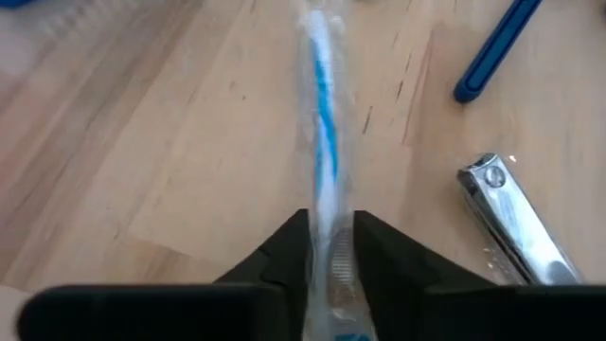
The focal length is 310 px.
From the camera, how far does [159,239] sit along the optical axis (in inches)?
3.97

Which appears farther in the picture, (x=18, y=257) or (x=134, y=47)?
(x=134, y=47)

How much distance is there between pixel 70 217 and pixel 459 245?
13.5 cm

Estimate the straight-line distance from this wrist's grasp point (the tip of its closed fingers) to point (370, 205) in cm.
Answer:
1.6

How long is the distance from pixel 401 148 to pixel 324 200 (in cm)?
3.8

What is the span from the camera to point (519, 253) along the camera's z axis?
10.1 centimetres

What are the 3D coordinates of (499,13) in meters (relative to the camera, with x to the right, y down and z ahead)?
(0.093, -0.076, 0.145)

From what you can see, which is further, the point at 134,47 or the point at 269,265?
the point at 134,47

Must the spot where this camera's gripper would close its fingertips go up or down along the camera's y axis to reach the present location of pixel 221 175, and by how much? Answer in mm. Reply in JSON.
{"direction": "up", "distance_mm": 18}

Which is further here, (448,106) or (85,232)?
(448,106)

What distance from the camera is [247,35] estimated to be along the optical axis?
0.13 m

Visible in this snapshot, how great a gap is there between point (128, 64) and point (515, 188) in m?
0.15

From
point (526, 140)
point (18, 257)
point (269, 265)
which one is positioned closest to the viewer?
point (269, 265)

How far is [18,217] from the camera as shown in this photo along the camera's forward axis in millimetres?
103

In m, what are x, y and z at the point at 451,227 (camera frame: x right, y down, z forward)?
(0.052, 0.020, 0.110)

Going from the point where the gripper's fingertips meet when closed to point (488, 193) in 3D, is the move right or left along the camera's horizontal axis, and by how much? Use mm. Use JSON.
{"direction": "right", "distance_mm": 52}

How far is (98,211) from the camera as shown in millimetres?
103

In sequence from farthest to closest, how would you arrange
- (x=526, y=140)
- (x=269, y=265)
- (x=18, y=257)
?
(x=526, y=140), (x=18, y=257), (x=269, y=265)

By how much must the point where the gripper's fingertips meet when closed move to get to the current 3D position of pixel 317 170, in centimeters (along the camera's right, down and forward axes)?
(-0.6, -2.0, 0.2)

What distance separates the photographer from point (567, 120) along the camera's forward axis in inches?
5.01

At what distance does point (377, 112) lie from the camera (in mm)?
124

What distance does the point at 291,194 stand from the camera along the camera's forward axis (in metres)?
0.11

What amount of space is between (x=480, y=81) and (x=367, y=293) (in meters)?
0.10

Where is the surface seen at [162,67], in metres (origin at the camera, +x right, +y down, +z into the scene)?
(-0.059, -0.044, 0.126)

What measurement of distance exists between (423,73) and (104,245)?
138 millimetres

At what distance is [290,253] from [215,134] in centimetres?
6.3

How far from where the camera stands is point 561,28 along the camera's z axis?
5.66 inches
